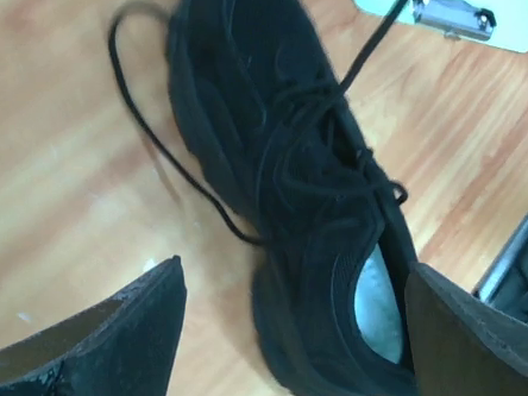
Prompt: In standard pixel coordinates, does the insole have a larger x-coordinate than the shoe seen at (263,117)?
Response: Yes

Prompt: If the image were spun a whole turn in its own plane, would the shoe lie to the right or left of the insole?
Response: Left

